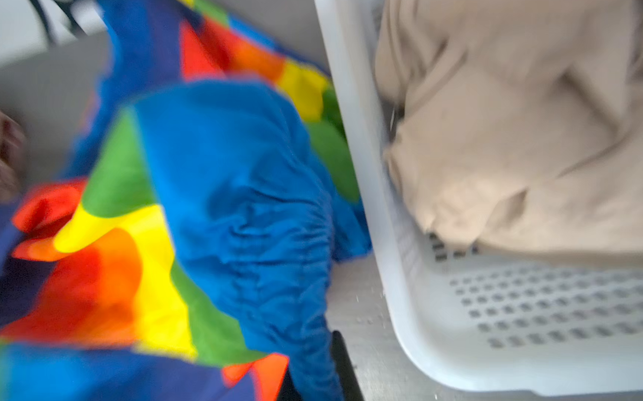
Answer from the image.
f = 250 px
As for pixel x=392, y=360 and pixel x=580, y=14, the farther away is pixel x=392, y=360.
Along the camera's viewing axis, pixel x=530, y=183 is 16 cm out.
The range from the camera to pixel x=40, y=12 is 37 cm.
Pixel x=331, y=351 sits 8 cm from the camera.
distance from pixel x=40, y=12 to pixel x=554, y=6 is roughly 61 cm
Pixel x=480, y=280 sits 20 cm from the camera.
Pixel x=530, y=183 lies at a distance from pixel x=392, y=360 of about 19 cm.
